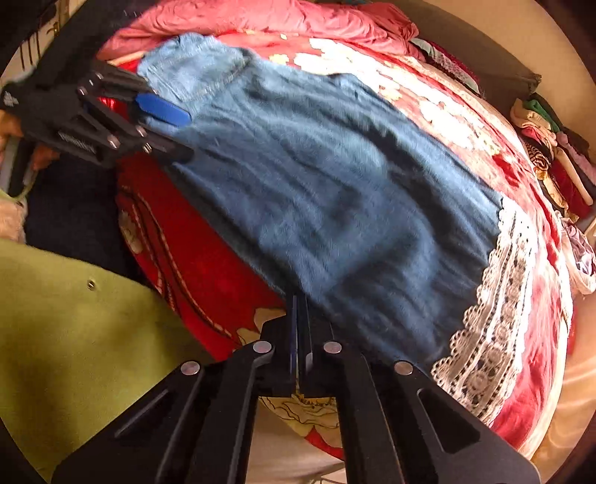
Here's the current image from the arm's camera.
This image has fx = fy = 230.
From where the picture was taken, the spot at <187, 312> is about 15.6 centimetres away.
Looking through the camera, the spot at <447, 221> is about 13.3 centimetres away.
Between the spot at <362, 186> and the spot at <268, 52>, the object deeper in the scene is the spot at <268, 52>.
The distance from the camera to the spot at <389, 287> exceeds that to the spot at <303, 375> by 4.4 centimetres.
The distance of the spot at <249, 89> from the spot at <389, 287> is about 21.4 centimetres.
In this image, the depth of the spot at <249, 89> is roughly 18.6 centimetres.
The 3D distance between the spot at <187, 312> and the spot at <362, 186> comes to 15.6 centimetres.
